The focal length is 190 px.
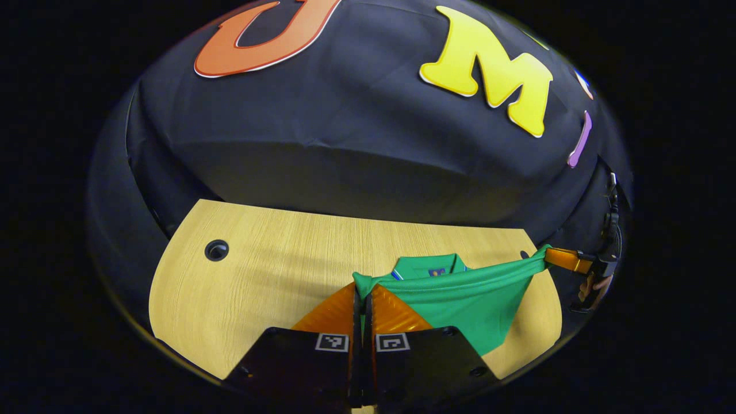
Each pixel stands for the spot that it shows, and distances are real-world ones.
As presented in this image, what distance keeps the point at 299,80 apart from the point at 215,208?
0.35 m

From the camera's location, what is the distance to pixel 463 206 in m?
0.38

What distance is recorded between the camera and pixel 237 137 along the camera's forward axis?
21.7 cm

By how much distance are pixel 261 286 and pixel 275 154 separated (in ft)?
0.77

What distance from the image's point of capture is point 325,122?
22.7 cm

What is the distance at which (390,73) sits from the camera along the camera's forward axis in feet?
0.59

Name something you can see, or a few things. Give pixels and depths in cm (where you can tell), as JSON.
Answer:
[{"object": "table", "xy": [259, 276], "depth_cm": 23.2}, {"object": "collar", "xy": [428, 266], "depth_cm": 31.3}, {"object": "green shirt", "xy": [460, 299]}]

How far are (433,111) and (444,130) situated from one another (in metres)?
0.04

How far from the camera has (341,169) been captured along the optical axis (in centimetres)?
28.7

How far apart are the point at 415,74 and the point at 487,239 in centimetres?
46.7

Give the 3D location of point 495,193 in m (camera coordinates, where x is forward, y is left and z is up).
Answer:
(0.362, -0.308, 0.047)

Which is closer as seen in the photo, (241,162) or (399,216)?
(241,162)

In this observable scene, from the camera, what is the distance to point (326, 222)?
1.156 feet

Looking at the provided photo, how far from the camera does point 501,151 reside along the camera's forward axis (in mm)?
277

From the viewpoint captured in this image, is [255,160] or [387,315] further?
[255,160]

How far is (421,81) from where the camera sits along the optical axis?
190 mm

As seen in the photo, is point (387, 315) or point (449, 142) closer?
point (387, 315)

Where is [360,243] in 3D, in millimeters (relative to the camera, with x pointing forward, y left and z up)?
(332, 13, -69)
